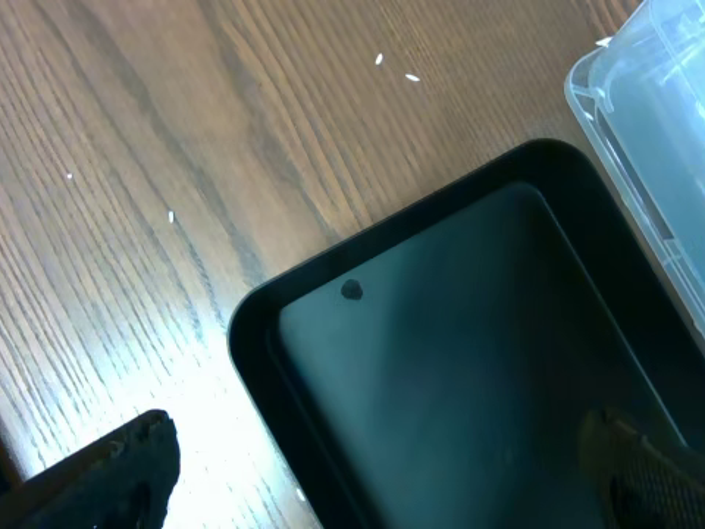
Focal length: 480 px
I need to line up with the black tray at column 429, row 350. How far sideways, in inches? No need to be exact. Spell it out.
one inch right
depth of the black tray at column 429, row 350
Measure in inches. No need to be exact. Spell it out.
ten inches
